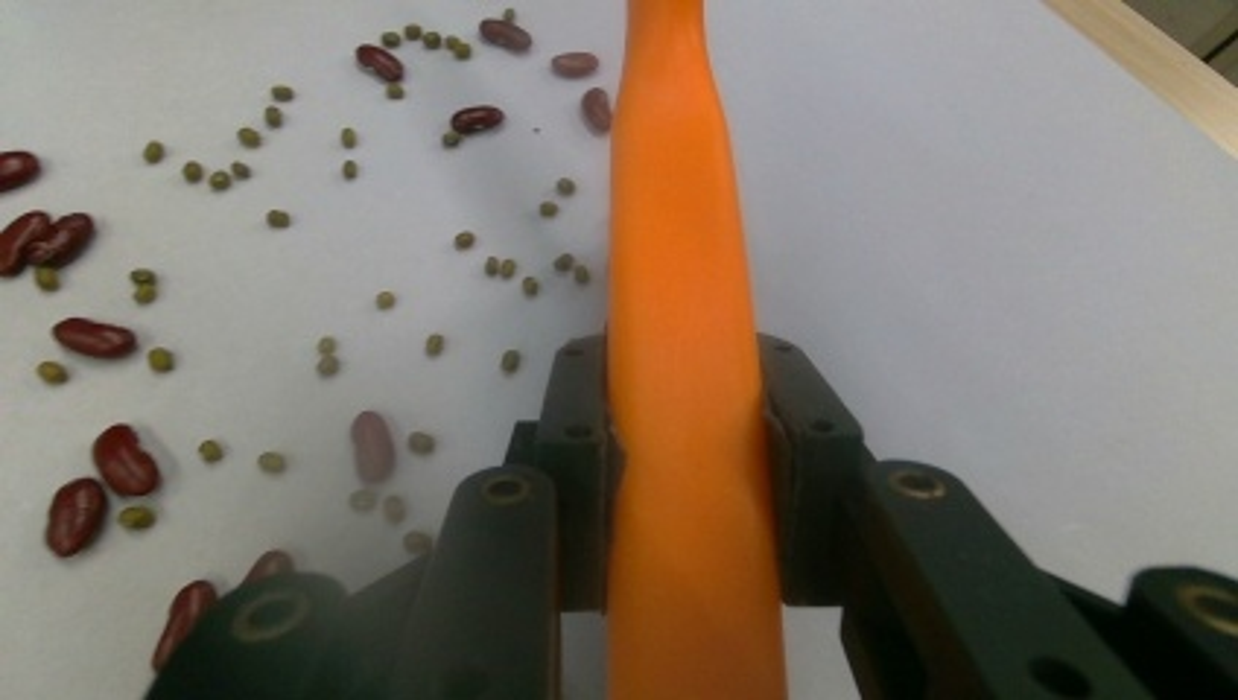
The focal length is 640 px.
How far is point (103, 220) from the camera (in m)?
0.154
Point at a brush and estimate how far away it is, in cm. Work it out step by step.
Location: (681, 366)
Edge pixels: (608, 350), (757, 350)
Apparent size = 757 − 608 = 149 px
True size ≈ 2.0 cm
Depth = focal length × true size ÷ apparent size = 640 × 2.0 ÷ 149 = 8.6 cm
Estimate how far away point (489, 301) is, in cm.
16.3
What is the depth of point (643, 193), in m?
0.092
